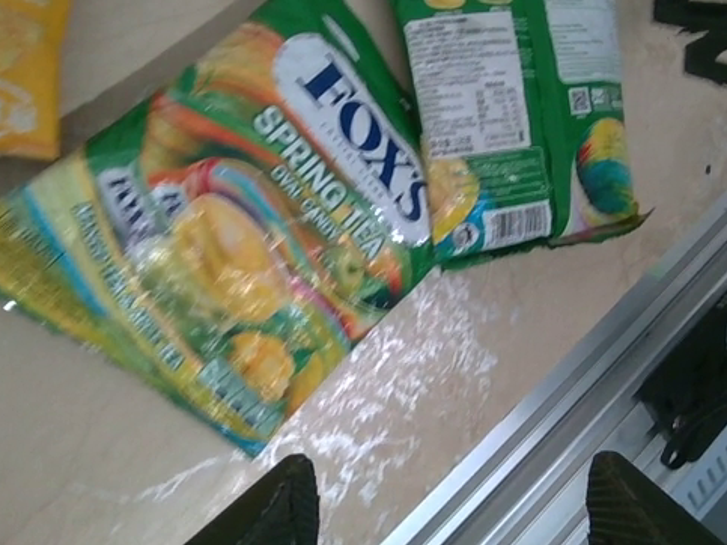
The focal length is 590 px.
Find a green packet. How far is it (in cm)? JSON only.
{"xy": [225, 241], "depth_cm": 21.6}
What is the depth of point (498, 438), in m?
0.321
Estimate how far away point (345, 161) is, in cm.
23.5
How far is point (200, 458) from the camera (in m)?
0.251
